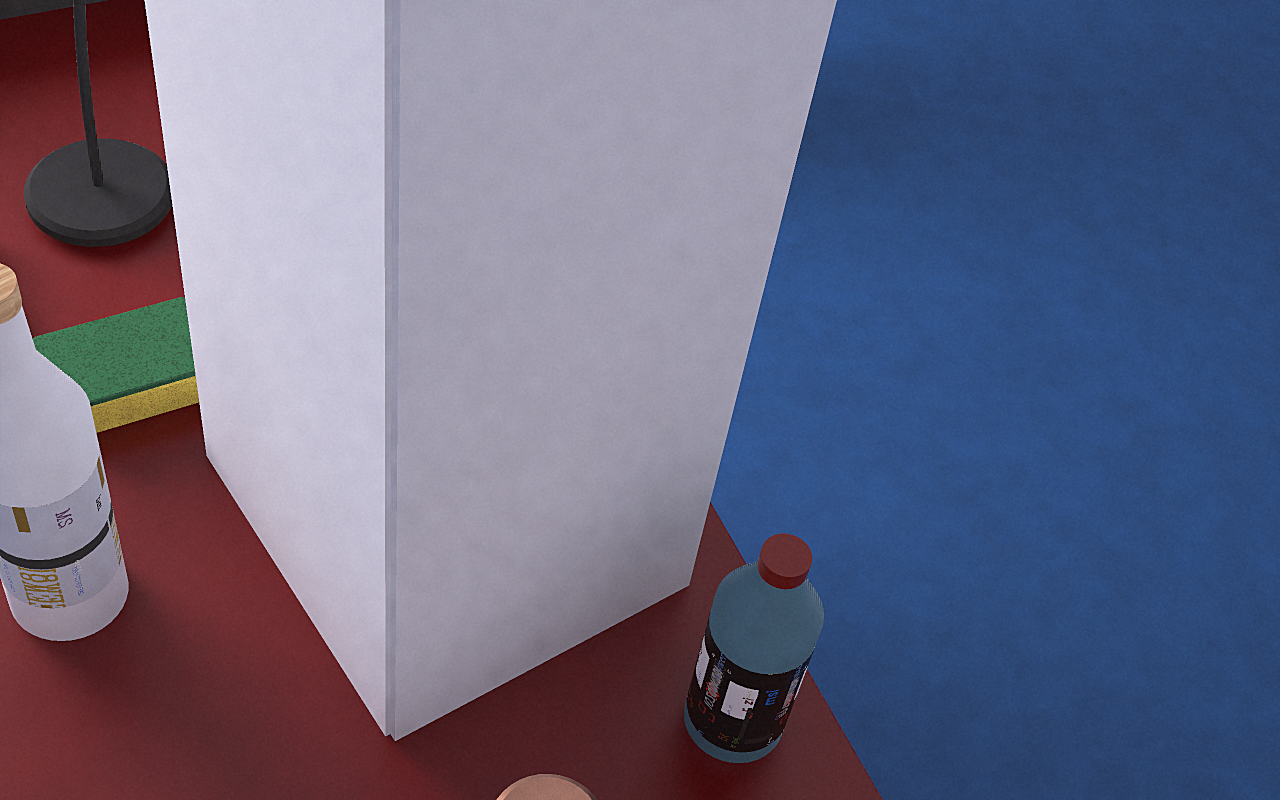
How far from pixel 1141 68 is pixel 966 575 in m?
1.20

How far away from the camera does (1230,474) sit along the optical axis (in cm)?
246.1

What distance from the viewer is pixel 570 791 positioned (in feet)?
3.10

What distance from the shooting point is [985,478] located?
7.886 ft

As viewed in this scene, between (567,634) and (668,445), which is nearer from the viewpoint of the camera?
(668,445)

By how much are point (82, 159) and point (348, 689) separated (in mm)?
520

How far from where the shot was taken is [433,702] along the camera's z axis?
1.08 metres

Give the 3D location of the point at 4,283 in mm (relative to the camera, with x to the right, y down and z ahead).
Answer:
(-335, -61, 896)

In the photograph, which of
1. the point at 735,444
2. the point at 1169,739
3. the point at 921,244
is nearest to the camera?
the point at 1169,739

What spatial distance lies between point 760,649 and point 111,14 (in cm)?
87.6

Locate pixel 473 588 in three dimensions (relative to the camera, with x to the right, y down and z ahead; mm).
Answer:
(-98, 111, 1001)

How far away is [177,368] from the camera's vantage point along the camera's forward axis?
1208mm

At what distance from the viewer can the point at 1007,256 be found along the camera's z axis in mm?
2693

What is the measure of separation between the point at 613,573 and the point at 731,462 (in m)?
1.28

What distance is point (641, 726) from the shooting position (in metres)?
1.11

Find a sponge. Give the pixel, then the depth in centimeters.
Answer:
(128, 362), 120.6 centimeters

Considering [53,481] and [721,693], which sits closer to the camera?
[53,481]

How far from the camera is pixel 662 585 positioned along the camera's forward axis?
1160mm
